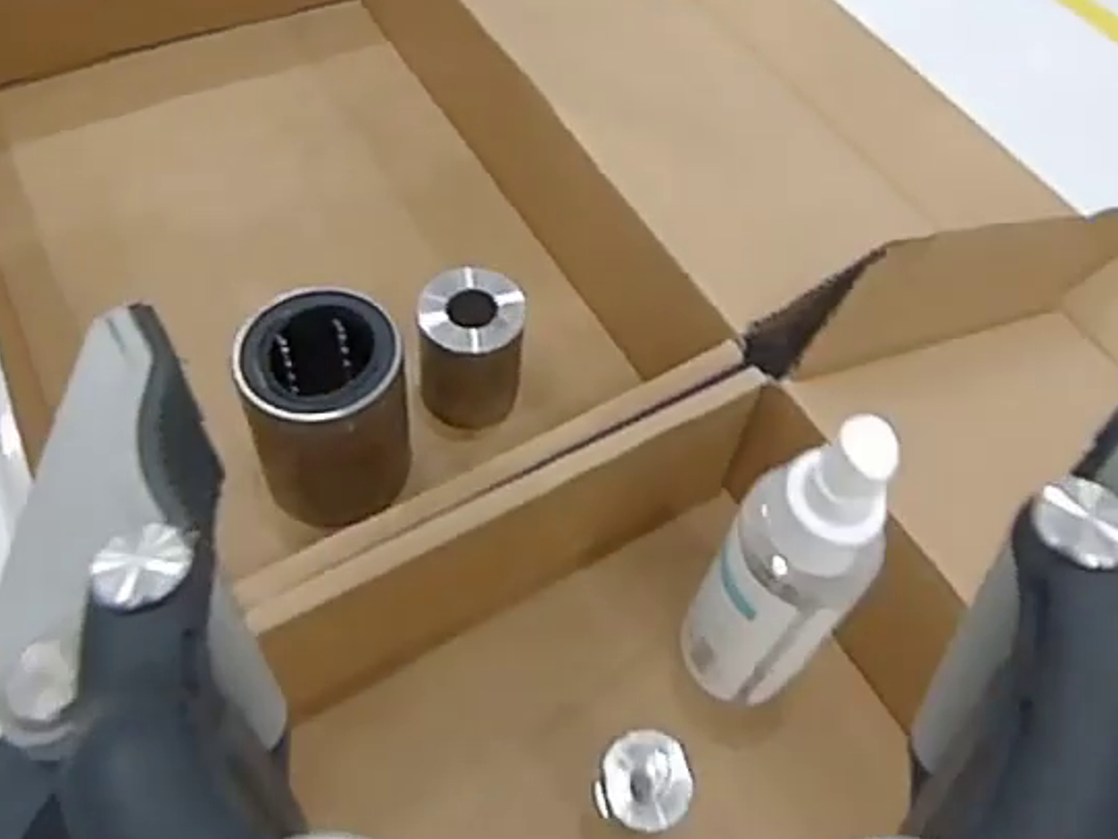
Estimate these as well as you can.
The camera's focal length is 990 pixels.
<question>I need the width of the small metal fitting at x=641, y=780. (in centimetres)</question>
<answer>approx. 3 centimetres</answer>
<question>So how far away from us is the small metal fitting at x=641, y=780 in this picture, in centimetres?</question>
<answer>approx. 29 centimetres</answer>
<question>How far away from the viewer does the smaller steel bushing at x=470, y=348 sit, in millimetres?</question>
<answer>approx. 348 millimetres</answer>
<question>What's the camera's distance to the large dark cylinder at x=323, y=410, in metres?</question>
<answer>approx. 0.30 metres</answer>
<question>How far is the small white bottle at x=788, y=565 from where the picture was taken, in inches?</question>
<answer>approx. 10 inches</answer>
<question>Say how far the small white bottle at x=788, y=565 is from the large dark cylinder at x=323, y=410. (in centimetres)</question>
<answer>approx. 14 centimetres</answer>
